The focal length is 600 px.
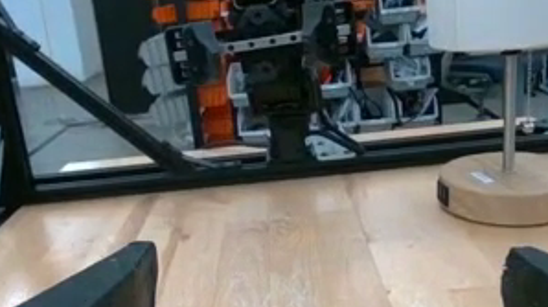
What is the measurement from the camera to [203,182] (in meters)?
0.77

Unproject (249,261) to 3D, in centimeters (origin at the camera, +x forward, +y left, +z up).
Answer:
(54.7, 2.3, -10.0)

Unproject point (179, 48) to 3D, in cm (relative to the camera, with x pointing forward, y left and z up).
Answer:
(57.2, 9.1, 10.0)

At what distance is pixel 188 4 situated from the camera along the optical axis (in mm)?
2646

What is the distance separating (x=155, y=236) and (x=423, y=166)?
1.155ft

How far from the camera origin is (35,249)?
2.048 feet

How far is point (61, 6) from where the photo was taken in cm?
506.7

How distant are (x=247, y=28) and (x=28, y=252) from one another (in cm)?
32.8

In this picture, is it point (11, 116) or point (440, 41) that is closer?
point (440, 41)

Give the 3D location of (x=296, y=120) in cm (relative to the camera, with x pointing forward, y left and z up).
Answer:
(75.7, -2.9, 4.2)

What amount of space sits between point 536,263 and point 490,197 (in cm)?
50.3

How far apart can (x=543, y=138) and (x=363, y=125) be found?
1621 mm

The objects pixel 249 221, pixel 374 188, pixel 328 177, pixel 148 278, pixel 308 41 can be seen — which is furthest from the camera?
pixel 328 177

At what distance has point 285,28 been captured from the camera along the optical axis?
57.1 centimetres

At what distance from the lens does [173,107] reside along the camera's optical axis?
304.0 centimetres

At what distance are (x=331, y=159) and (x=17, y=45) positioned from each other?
409 millimetres

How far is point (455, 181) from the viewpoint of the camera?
610 mm

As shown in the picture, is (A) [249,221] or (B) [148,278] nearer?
(B) [148,278]

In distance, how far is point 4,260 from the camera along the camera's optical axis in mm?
606

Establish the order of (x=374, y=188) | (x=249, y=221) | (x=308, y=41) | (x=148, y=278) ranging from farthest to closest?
(x=374, y=188), (x=249, y=221), (x=308, y=41), (x=148, y=278)

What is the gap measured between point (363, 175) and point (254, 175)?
0.14 m

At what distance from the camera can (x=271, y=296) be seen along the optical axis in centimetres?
48.4
